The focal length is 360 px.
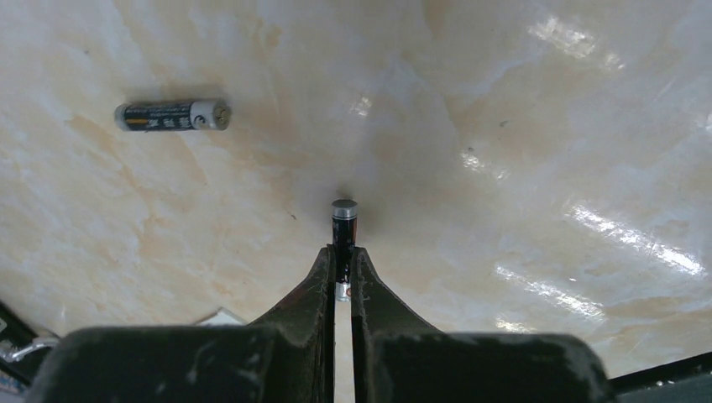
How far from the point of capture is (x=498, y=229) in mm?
135

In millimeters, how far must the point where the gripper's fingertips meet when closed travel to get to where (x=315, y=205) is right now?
24

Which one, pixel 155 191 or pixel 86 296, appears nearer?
pixel 155 191

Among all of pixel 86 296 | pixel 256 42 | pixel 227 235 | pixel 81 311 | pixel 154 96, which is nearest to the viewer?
pixel 256 42

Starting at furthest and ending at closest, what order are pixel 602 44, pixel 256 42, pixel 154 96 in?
1. pixel 154 96
2. pixel 256 42
3. pixel 602 44

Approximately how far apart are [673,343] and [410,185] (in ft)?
0.455

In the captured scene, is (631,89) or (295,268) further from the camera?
(295,268)

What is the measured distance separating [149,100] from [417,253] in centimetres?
12.0

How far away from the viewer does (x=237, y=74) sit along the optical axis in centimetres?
11.5

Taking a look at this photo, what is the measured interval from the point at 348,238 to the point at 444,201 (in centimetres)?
3.9

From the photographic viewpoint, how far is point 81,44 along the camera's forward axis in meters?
0.121

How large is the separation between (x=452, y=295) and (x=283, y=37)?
0.130 metres

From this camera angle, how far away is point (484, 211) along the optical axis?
0.427 ft

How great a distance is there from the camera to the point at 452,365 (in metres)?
0.032

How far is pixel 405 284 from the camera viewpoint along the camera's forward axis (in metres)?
0.173

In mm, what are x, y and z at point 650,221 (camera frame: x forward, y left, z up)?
(116, -95, -6)

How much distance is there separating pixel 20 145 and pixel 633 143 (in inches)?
9.69

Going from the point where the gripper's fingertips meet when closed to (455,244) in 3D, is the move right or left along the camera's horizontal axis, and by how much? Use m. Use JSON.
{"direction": "right", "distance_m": 0.044}

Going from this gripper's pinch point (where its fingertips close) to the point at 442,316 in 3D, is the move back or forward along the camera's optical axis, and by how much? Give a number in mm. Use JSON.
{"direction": "forward", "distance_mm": 36}

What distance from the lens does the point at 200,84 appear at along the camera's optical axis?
4.76 inches

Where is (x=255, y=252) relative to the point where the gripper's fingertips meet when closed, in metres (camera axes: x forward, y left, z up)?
(0.036, 0.047, -0.004)

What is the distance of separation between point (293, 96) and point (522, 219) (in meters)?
0.089

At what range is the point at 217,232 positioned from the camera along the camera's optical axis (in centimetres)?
18.0

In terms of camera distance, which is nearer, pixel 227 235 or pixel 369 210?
pixel 369 210

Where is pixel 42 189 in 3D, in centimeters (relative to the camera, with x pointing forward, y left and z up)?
(19.2, 16.8, 0.8)

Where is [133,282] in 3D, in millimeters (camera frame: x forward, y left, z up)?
(248, 153, -54)

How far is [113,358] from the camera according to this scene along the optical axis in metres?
0.032
